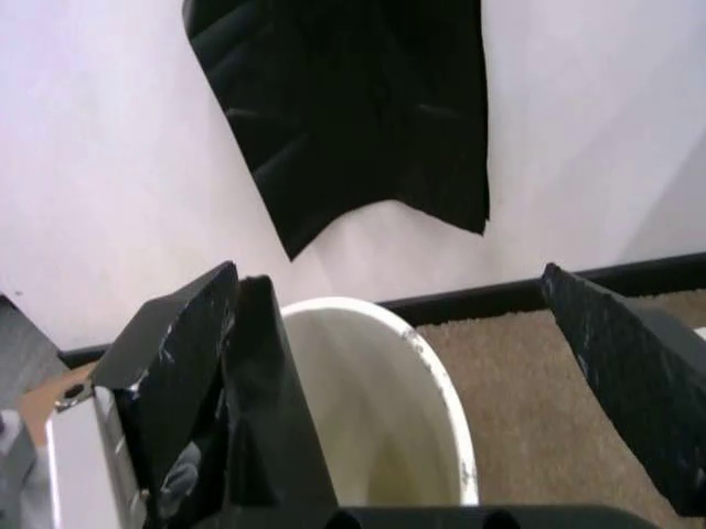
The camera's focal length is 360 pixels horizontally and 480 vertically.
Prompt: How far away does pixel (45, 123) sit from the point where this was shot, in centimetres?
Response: The depth is 49.9 centimetres.

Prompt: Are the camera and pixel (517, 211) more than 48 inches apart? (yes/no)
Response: No

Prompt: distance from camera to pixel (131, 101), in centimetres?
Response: Its depth is about 46.9 centimetres.

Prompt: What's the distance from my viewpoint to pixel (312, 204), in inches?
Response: The camera is 18.6 inches from pixel (312, 204).

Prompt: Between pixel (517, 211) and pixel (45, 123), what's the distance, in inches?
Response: Around 26.3 inches.

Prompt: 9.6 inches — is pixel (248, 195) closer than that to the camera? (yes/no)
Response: No

